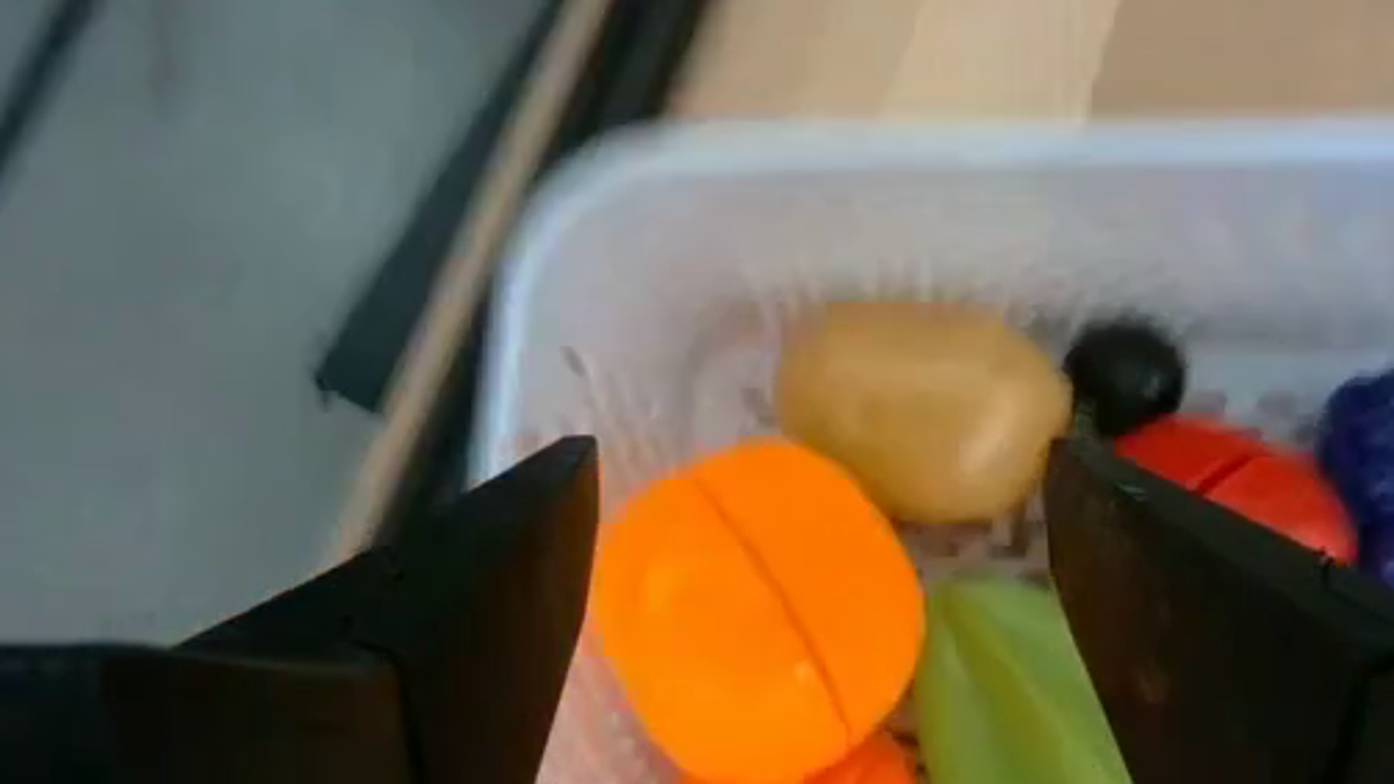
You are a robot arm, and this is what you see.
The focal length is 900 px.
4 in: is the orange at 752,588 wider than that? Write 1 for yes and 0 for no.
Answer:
0
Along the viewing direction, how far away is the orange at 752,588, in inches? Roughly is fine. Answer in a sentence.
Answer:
The orange at 752,588 lies at roughly 5 in from the camera.
